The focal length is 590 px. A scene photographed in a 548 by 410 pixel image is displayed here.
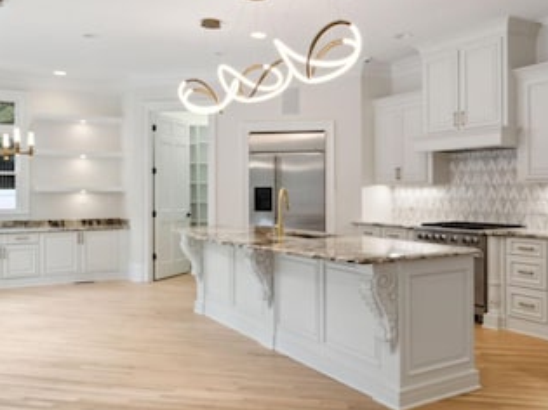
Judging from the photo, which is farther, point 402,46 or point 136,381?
point 402,46

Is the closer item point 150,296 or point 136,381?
point 136,381

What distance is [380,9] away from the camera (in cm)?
496

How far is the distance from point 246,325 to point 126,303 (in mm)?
2074

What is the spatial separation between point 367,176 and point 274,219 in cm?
130

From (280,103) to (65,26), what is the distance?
2806 mm

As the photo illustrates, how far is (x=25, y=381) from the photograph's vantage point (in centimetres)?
393

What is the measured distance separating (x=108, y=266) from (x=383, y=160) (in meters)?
4.06

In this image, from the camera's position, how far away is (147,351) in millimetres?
4598

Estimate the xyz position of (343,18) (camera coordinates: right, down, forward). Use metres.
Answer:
(0.63, -1.69, 5.23)

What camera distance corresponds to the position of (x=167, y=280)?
8.20 meters

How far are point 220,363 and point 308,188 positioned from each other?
352 centimetres

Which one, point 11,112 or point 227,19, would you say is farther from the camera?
point 11,112

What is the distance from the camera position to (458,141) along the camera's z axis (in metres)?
5.61

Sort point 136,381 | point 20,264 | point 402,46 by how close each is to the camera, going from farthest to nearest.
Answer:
point 20,264 > point 402,46 > point 136,381

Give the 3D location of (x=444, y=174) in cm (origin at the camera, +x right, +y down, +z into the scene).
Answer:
(189, -34, 639)

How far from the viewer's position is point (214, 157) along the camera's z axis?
7.72 m

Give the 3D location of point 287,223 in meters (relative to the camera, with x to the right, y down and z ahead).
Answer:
(0.19, 0.24, 7.60)

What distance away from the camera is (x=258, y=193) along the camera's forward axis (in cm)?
753

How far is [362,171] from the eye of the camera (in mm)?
7130

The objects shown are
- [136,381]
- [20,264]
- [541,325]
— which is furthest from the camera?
[20,264]

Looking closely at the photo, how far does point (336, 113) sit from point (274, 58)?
103 centimetres

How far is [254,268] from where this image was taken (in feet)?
15.3
